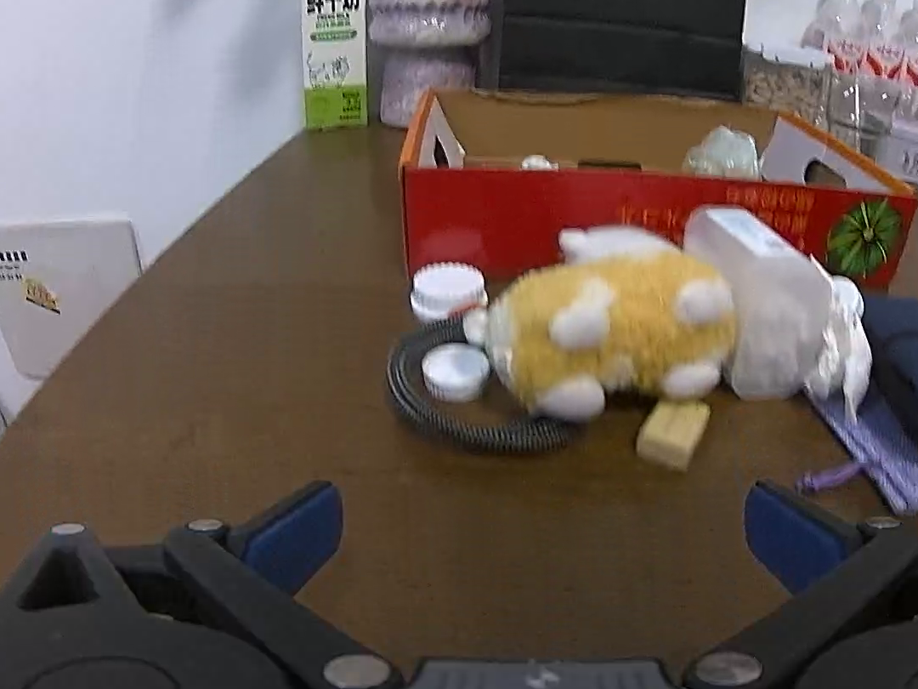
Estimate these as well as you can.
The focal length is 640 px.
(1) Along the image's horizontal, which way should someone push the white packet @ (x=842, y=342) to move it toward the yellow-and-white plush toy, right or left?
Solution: left
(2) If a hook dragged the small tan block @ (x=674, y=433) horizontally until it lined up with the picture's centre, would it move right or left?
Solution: left
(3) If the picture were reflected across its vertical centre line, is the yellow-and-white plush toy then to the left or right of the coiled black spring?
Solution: left
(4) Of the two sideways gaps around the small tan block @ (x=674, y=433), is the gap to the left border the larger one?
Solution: yes
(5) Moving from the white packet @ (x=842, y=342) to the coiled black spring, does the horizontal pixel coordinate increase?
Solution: no
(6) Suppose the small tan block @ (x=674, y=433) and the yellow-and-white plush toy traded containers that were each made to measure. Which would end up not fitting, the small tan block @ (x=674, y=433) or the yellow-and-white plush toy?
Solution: the yellow-and-white plush toy
